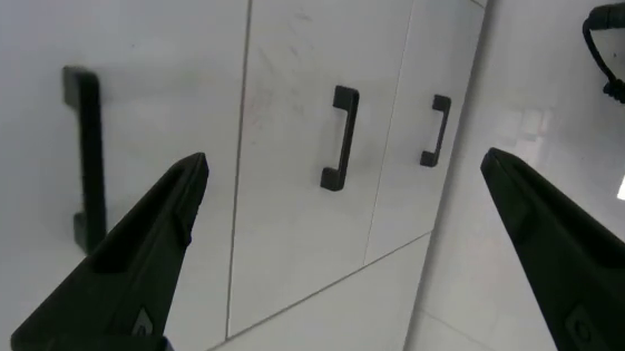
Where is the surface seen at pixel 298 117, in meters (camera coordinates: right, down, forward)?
(-0.011, -0.048, 0.310)

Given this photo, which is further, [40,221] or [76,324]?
[40,221]

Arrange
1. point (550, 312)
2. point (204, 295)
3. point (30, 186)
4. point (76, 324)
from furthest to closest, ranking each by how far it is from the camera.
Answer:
point (204, 295), point (30, 186), point (550, 312), point (76, 324)

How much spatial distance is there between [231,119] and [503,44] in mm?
542

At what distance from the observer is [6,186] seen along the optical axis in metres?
0.193

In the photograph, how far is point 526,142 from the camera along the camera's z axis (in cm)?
60.1

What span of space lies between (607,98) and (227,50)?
0.561 metres

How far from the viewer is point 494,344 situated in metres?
0.664

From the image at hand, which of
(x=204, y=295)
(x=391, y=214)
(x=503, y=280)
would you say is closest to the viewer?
(x=204, y=295)

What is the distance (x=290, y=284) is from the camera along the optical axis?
36.1 centimetres

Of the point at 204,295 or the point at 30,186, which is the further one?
the point at 204,295

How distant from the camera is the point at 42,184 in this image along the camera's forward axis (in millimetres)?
203

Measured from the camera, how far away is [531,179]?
0.108m

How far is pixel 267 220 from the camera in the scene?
318mm

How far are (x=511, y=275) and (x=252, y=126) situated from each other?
1.879 feet

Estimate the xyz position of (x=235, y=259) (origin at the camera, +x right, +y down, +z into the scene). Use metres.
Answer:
(-0.063, 0.070, 0.306)

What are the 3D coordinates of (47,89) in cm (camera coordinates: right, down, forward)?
(-13.6, -4.4, 19.4)

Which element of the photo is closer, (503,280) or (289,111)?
(289,111)

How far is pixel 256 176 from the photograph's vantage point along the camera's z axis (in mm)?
298

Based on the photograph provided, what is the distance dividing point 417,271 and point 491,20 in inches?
17.52

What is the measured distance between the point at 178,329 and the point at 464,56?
1.456 feet

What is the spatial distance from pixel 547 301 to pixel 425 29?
36.4 cm

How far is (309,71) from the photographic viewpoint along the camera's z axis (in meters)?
0.305
